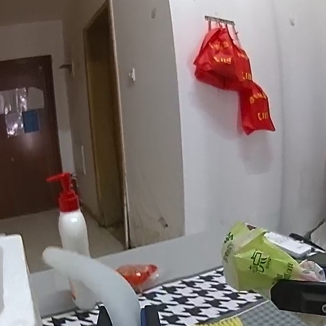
Give me the range from the camera to the spot at (128, 253). Measure in m. Digits only.
Answer: 0.59
From where this photo was taken, how far away is the spot at (308, 177)? Measure in m. Digits only.
Answer: 2.06
Need depth of the spot at (144, 31) from the camera. Measure in m. Digits only.
Answer: 1.72
Estimate the camera's range to the spot at (90, 93). Measure in m. Digits only.
Answer: 2.82
how far the spot at (237, 125) from the spot at (128, 253)
Measure in m. Digits only.
Answer: 1.26
